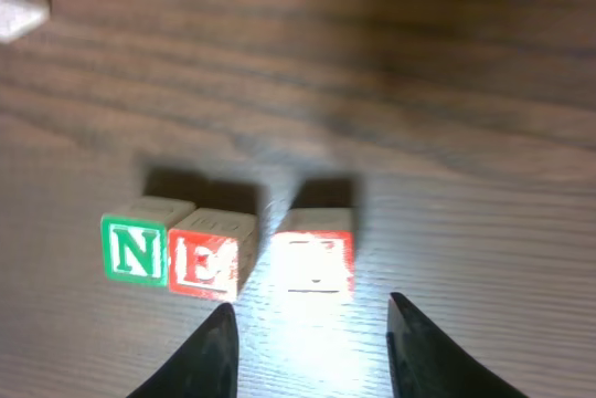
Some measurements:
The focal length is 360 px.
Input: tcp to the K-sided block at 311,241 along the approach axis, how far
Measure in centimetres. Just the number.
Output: 4.7
